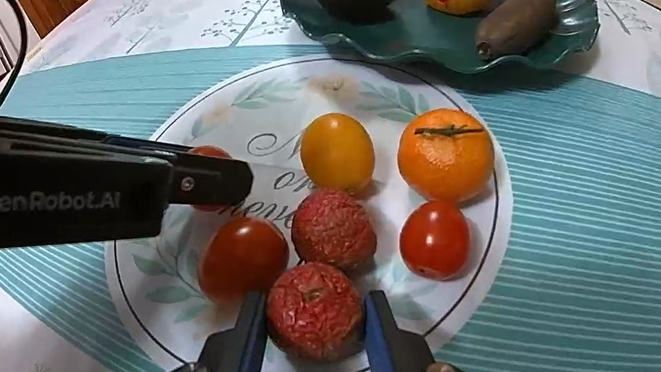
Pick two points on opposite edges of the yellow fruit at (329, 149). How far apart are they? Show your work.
Physical size ≈ 3.2 cm
Edge pixels: (300, 144), (374, 159)
Size in pixels = √((374 − 300)² + (159 − 144)²) = 76 px
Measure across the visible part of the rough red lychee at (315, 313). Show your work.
Physical size ≈ 3.2 cm
Edge pixels: (315, 262), (315, 362)
Size in pixels = 362 − 262 = 100 px
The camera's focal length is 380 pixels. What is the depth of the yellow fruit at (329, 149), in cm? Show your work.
Distance from the camera = focal length × physical size / size in pixels = 380 × 3.2 / 76 = 16.0 cm
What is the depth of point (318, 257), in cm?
12.8
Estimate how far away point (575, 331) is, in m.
0.110
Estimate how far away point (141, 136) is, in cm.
22.3
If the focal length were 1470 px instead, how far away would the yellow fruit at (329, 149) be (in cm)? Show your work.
Distance from the camera = focal length × physical size / size in pixels = 1470 × 3.2 / 76 = 61.9 cm
